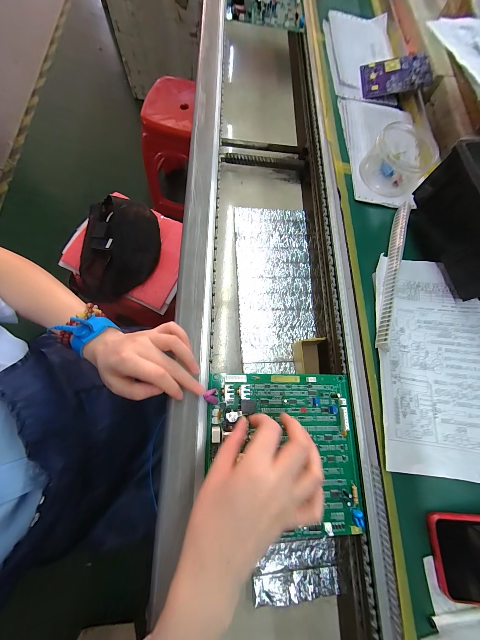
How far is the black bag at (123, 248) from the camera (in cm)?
60.3
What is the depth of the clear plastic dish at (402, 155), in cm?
38.8
